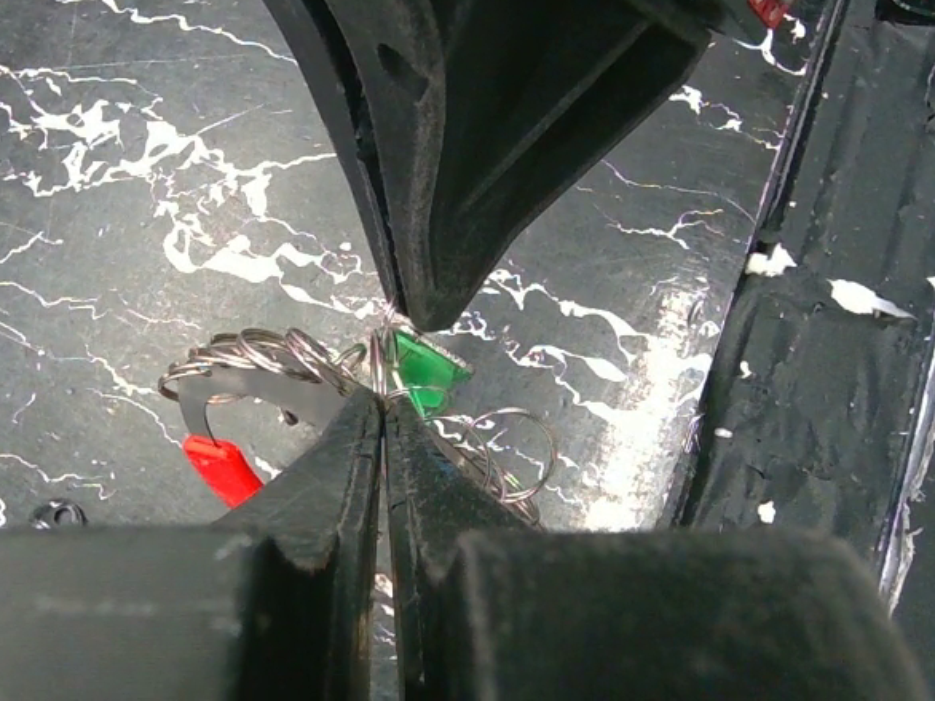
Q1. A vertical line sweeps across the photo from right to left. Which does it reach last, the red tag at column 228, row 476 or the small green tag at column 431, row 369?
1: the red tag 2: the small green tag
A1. 1

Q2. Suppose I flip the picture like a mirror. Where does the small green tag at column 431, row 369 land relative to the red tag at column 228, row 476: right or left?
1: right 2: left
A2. 2

